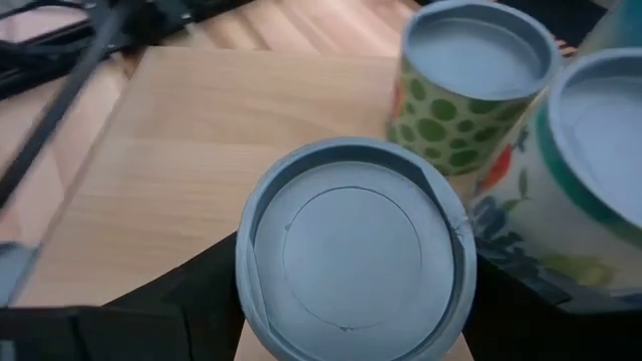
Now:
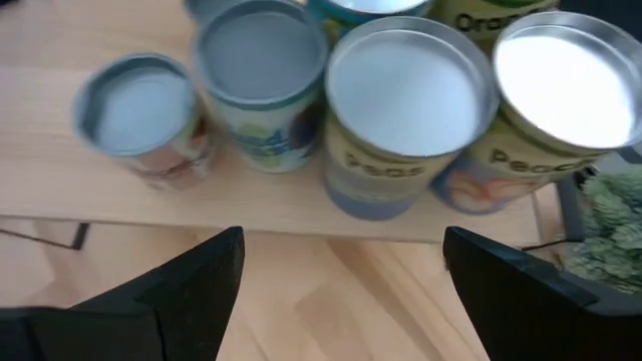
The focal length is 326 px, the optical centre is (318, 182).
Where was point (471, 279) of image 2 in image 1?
on the gripper
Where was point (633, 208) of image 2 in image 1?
out of view
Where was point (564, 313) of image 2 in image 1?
on the gripper
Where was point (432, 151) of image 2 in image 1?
out of view
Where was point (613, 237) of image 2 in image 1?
out of view
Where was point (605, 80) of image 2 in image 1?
out of view
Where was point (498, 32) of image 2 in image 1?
out of view
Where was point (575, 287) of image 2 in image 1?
on the gripper
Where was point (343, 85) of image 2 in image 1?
out of view
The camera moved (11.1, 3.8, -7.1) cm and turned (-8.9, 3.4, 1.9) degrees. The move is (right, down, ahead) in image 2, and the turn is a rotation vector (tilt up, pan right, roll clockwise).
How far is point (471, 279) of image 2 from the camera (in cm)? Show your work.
Same point in image 1: it moves with the camera, so can't triangulate
Depth by eye ~ 9.2 cm
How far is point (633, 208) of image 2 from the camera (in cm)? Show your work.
Same point in image 1: out of view, so can't triangulate
Depth by eye ~ 26.0 cm
